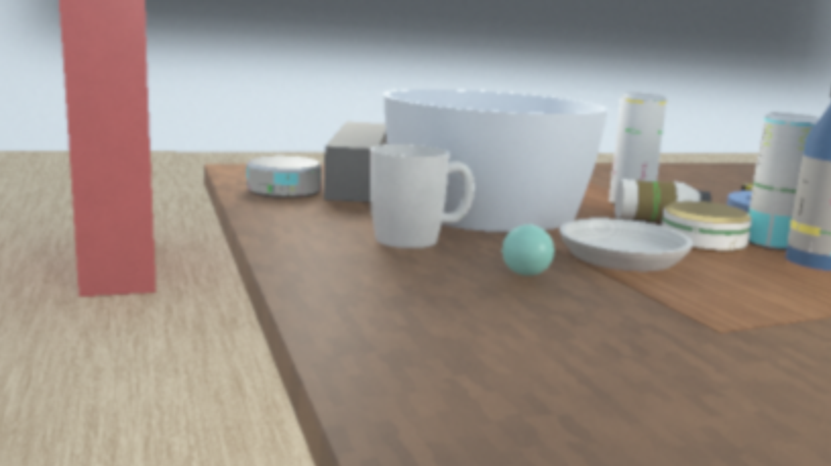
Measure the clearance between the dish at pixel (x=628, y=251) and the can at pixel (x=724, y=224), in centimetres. 2
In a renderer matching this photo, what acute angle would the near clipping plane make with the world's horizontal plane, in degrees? 75
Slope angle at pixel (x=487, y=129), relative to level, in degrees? 85
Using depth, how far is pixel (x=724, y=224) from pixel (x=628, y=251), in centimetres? 14
